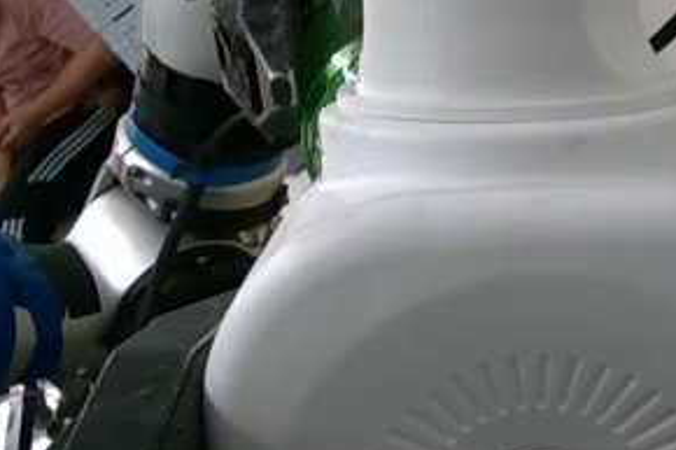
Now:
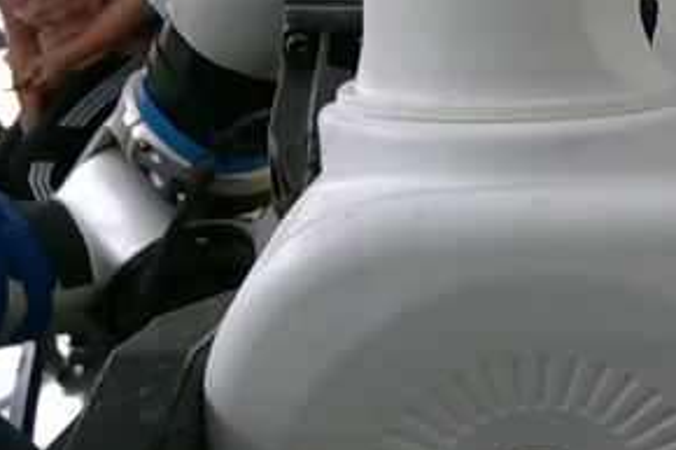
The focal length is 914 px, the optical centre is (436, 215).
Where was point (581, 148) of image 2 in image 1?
moved
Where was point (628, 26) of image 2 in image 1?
on the gripper
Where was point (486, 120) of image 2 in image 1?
moved
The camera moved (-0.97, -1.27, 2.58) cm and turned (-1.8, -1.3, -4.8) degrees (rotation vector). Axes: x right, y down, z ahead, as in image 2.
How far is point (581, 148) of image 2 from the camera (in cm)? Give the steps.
Same point in image 1: it moved, so can't triangulate
Depth ≈ 7.4 cm
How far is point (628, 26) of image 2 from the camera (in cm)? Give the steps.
Same point in image 1: it moves with the camera, so can't triangulate
Depth ≈ 7.7 cm
